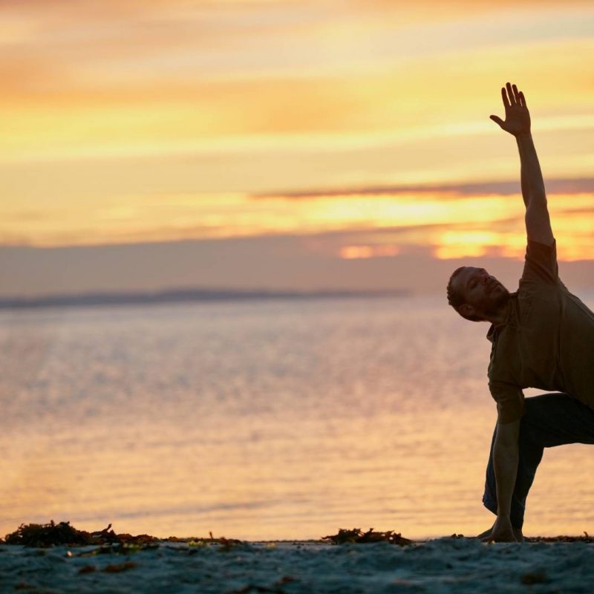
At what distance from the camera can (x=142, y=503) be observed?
28642mm

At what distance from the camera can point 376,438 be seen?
1590 inches

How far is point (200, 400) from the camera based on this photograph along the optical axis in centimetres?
6364

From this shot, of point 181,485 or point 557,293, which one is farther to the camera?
point 181,485

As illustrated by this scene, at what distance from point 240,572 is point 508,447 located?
10.3 ft

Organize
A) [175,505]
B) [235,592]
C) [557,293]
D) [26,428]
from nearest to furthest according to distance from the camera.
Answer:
[235,592] → [557,293] → [175,505] → [26,428]

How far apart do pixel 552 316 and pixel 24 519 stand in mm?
14699

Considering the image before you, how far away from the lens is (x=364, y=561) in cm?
1293

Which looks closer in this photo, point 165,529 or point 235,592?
point 235,592

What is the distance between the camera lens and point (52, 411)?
6010 centimetres

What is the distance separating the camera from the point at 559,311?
14473mm

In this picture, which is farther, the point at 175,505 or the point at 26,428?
the point at 26,428

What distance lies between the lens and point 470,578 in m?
12.0

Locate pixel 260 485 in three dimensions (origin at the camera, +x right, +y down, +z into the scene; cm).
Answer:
(-49, 259, 3096)

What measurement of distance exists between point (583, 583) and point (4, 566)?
3.35 m

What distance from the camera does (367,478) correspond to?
3069 cm

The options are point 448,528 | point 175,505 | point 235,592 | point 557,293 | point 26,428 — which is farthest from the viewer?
point 26,428

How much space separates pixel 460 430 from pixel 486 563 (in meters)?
29.2

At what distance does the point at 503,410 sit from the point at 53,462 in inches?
897

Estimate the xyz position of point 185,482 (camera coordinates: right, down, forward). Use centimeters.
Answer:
(-155, 259, 3163)

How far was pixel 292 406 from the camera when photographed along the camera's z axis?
5762 cm

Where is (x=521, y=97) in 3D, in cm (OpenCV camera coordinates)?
(147, -130, 1475)

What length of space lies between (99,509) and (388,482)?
3.93 metres
